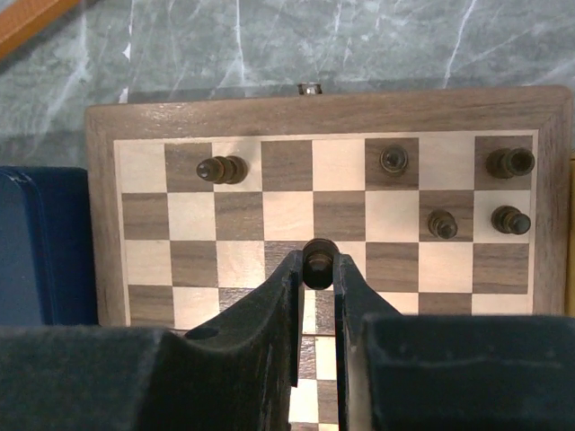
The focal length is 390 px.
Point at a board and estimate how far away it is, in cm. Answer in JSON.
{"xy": [207, 233], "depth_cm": 24.1}
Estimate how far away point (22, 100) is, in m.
0.273
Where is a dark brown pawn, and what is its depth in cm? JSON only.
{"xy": [442, 224], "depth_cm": 19.9}
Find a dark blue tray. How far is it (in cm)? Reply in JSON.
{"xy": [5, 237], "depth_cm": 28.4}
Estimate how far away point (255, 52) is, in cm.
25.1
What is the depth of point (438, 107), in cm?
21.8
